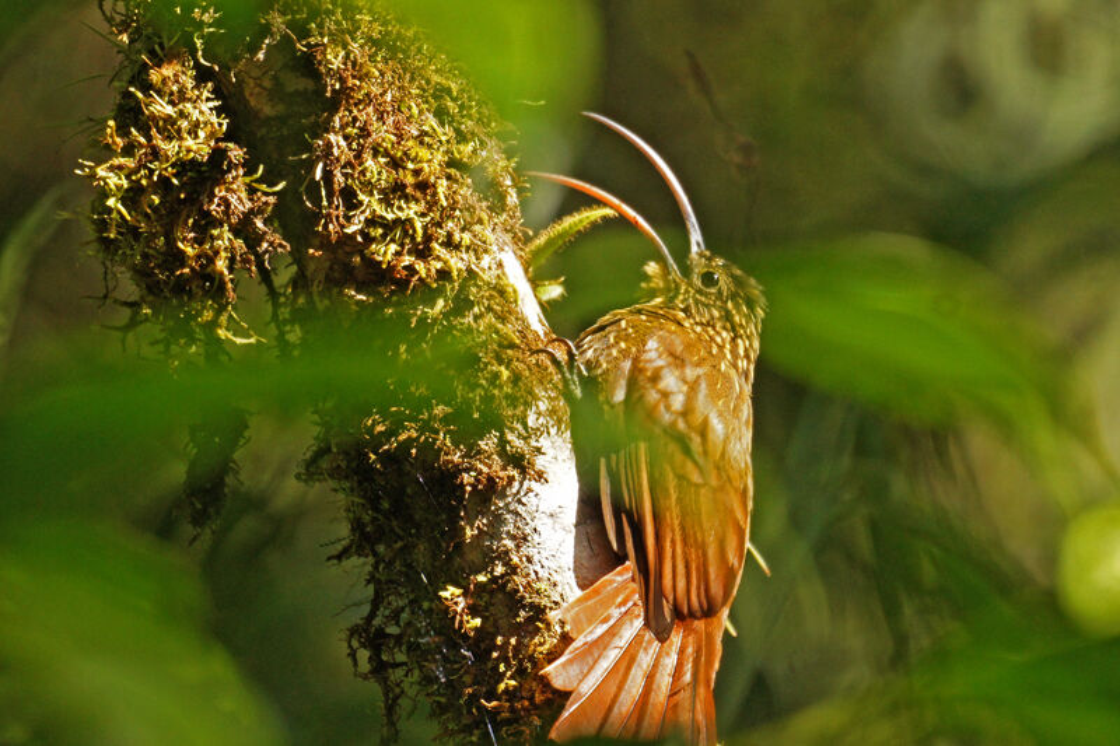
the surface at [66, 598] ↔ the green leaf at [907, 332] distance (millimeters) = 240
the surface at [125, 393] ↔ the surface at [564, 27] distance (millimeters) = 157
the green leaf at [907, 332] distance to camera (millimeters) = 468
